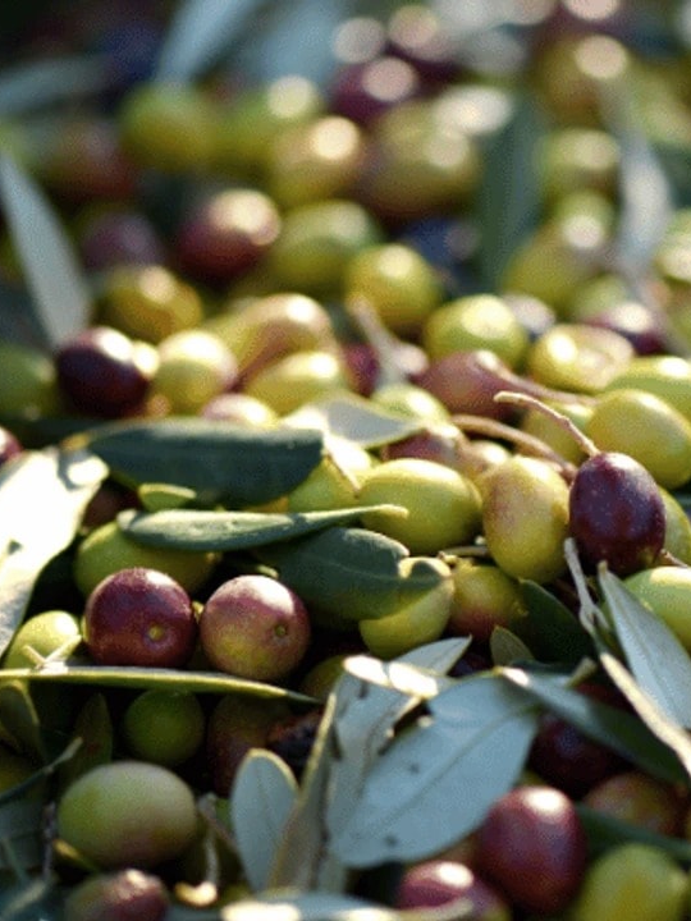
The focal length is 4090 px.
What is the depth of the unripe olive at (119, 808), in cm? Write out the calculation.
Edge pixels: (56, 815), (199, 816)
Physical size ≈ 2.1 cm
Size in pixels = √((199 - 56)² + (816 - 815)²) = 143 px
Depth = focal length × physical size / size in pixels = 4090 × 2.1 / 143 = 60.1 cm
